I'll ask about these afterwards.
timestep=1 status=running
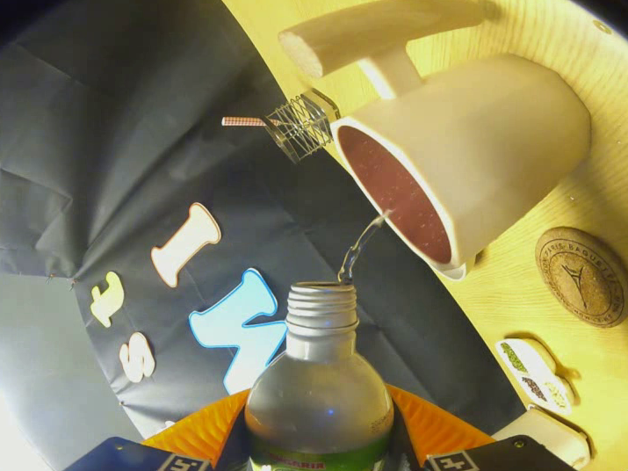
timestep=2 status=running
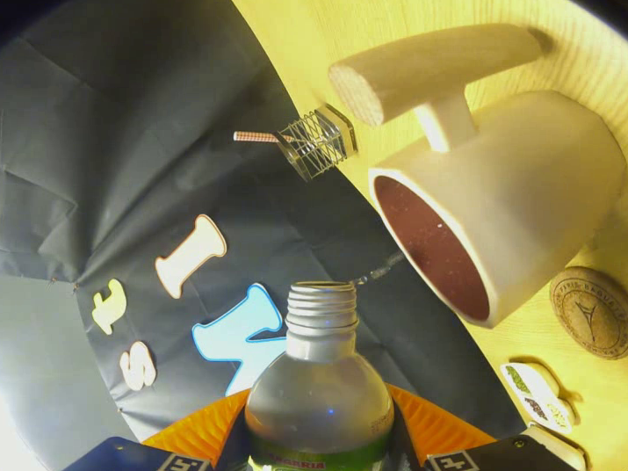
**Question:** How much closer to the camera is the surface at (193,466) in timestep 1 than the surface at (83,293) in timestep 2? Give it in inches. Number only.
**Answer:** 38.2

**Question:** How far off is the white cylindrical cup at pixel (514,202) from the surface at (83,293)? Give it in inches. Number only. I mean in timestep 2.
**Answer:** 60.1

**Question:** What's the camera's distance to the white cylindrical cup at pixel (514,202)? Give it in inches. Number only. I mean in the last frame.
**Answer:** 2.7

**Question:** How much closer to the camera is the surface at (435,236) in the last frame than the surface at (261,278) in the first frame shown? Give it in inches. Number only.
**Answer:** 22.7

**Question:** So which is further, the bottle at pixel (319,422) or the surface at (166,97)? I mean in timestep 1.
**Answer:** surface at (166,97)

